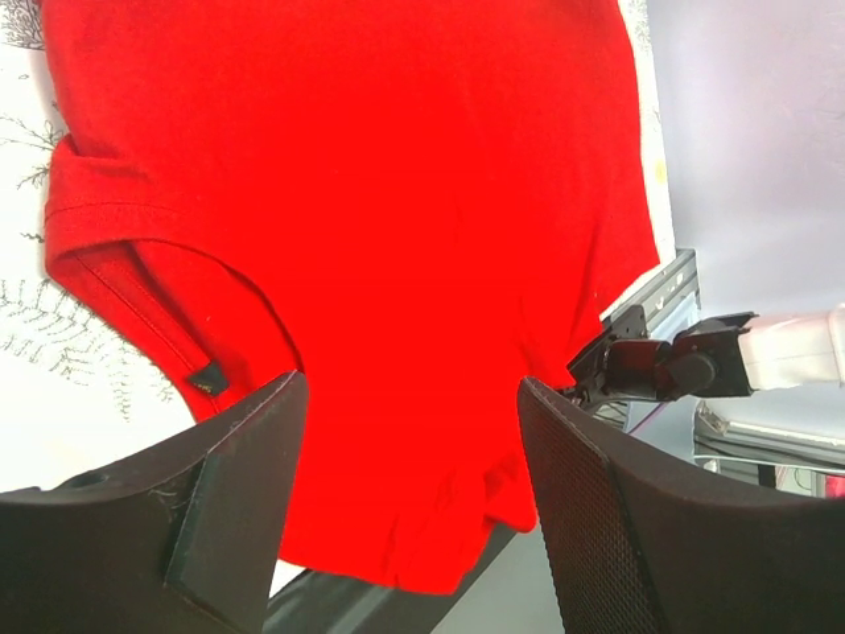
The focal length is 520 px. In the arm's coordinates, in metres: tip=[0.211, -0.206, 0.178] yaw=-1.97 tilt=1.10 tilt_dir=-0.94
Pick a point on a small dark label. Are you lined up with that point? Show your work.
Small dark label: at (209, 379)
Where the gripper would land, going straight down: (190, 354)
Gap right in the image ≈ 0.009 m
Gap up in the image ≈ -0.014 m
Image right, in the arm's axes = (cos(yaw), sin(yaw)) = (cos(-1.97), sin(-1.97)) = (-0.389, -0.921)
Image up, in the arm's axes = (-sin(yaw), cos(yaw)) = (0.921, -0.389)
Move = gap right * image right + gap up * image up = 0.009 * (-0.389, -0.921) + (-0.014) * (0.921, -0.389) = (-0.016, -0.003) m
Goal = tip + move = (0.211, -0.206) + (-0.016, -0.003) = (0.195, -0.209) m
Length of the move = sqrt((-0.016)^2 + (-0.003)^2) = 0.016 m
Lined up (within 0.02 m)? 0.016 < 0.02, so yes
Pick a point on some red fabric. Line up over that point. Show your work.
Red fabric: at (379, 197)
Where the gripper would land, going straight down: (190, 354)
Gap right in the image ≈ 0.122 m
Gap up in the image ≈ 0.098 m
Image right, in the arm's axes = (cos(yaw), sin(yaw)) = (cos(-1.97), sin(-1.97)) = (-0.389, -0.921)
Image up, in the arm's axes = (-sin(yaw), cos(yaw)) = (0.921, -0.389)
Move = gap right * image right + gap up * image up = 0.122 * (-0.389, -0.921) + 0.098 * (0.921, -0.389) = (0.043, -0.150) m
Goal = tip + move = (0.211, -0.206) + (0.043, -0.150) = (0.254, -0.356) m
Length of the move = sqrt(0.043^2 + (-0.150)^2) = 0.156 m
Lined up before the move (within 0.02 m)? 0.156 >= 0.02, so no
